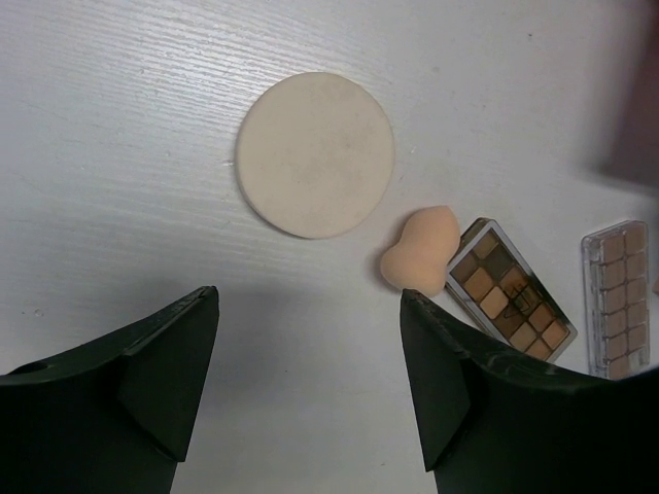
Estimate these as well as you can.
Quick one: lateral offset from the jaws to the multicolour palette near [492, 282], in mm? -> 123 to the right
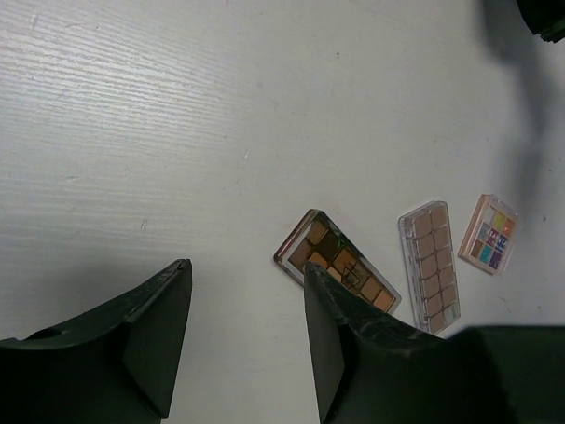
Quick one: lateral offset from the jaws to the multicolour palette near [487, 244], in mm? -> 246 to the right
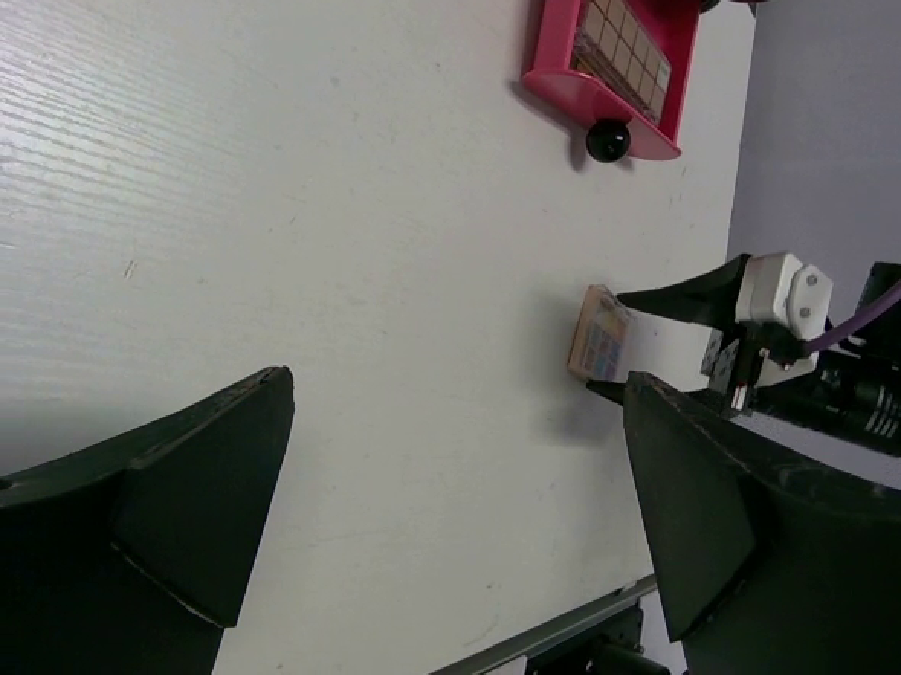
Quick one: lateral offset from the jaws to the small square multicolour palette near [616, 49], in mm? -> 95 to the right
